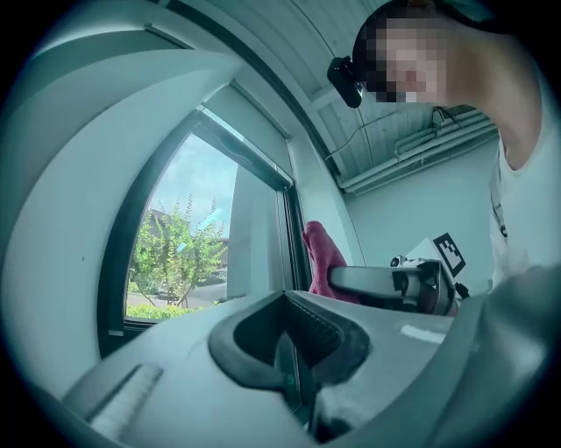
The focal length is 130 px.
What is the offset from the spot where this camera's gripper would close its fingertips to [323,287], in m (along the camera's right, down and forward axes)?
(0.034, 0.010, 0.010)

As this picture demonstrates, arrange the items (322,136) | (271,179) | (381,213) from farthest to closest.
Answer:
1. (381,213)
2. (322,136)
3. (271,179)

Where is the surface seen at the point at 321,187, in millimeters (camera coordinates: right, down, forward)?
(257, -232, 816)

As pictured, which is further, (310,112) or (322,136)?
(322,136)

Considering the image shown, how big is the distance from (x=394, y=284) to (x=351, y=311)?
0.249 feet

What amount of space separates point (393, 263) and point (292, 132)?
1433mm

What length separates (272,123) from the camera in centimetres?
106.3

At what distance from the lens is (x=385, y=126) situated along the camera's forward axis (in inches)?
51.68

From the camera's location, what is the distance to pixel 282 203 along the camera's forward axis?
0.884m

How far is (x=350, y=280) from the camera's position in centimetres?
11.7

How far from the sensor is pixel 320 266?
131 millimetres

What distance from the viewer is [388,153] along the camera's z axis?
1.703m

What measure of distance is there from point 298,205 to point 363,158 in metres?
1.812

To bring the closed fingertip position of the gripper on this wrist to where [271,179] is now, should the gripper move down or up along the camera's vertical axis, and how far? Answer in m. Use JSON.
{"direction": "up", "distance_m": 0.342}

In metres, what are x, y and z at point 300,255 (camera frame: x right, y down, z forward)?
(0.107, 0.183, 0.727)

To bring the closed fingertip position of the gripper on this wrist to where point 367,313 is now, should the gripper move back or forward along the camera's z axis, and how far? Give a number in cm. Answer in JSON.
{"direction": "back", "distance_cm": 5.0}

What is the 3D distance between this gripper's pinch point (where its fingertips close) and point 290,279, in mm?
609

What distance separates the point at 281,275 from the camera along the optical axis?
0.718 meters

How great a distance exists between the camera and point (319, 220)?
2.482 ft

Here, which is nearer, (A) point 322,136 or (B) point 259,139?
(B) point 259,139

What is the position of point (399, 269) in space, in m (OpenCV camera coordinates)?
(0.119, 0.047, 0.104)

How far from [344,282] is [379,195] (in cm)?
240.0

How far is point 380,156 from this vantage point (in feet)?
5.789

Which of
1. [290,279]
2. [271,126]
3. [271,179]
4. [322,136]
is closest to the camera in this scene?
[290,279]

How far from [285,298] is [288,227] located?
701mm

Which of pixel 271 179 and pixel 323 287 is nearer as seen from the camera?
pixel 323 287

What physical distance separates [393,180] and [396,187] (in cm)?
12.9
